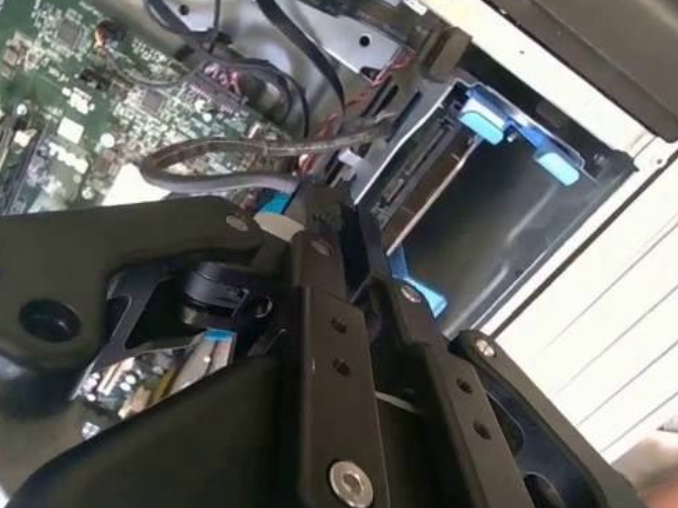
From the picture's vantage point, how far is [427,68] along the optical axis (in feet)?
0.471

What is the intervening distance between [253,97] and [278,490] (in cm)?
29.0

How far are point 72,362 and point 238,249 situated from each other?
4.3cm

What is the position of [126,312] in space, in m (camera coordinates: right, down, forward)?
(-0.036, 0.010, 0.091)

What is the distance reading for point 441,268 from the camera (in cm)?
28.0

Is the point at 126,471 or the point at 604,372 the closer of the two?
the point at 126,471

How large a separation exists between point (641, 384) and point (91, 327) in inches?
18.63

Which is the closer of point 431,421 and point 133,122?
point 431,421

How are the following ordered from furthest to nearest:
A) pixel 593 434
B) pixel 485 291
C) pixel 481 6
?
pixel 593 434 > pixel 485 291 > pixel 481 6

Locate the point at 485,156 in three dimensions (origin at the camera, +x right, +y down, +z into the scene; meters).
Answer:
(0.080, -0.054, 0.304)

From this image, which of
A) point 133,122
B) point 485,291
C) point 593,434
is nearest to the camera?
point 485,291

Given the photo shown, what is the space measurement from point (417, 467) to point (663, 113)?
0.502 ft

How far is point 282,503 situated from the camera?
0.064 m

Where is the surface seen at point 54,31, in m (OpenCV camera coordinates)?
(-0.164, -0.128, 0.303)

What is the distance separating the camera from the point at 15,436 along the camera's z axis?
6.3cm

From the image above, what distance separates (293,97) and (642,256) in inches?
10.57

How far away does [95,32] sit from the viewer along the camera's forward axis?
0.295 metres

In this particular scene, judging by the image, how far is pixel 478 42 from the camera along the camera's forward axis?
168mm

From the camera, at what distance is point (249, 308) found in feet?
0.361

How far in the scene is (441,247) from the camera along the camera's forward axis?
0.954 ft

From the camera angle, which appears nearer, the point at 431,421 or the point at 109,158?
the point at 431,421

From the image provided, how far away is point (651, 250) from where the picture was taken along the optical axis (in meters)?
0.391
